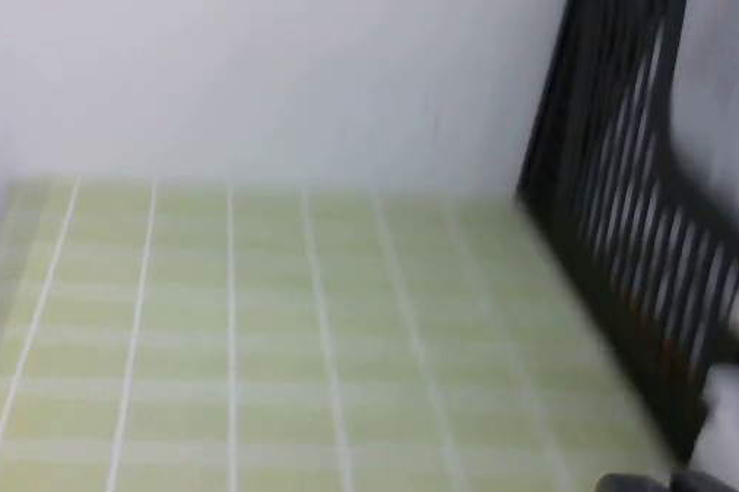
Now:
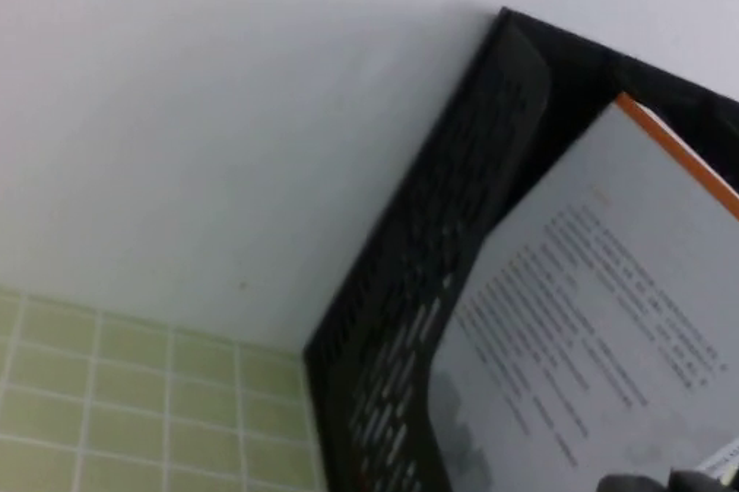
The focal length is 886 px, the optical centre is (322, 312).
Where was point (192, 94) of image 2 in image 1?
out of view
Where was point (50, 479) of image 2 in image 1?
[298, 330]
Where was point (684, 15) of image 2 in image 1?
out of view
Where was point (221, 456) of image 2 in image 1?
[458, 298]
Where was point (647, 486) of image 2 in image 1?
on the gripper
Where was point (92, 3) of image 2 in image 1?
out of view
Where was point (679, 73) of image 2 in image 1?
out of view
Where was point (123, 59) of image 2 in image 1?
out of view
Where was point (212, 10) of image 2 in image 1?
out of view
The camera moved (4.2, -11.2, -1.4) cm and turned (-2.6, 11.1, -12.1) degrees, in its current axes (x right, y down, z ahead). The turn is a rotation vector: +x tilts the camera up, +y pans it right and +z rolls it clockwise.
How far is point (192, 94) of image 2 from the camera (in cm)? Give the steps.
In image 1: out of view, so can't triangulate
Estimated depth ≈ 51.4 cm
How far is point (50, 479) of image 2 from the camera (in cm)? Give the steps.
In image 1: (298, 330)
Lens distortion: small
With the camera's turn undone = (298, 330) rotated by (2.6, -11.1, 12.1) degrees = (125, 266)
Disparity in y = 266 - 479 = -213 px
Pixels from centre = 266 - 312 = -46 px
Depth = (focal length * move down - pixels from centre * move ahead) / disparity = (886 * (-11.2) - (-46) * (-1.4)) / (-213) = (-9923.2 - 64.4) / (-213) = -9987.6 / (-213) = 46.9 cm
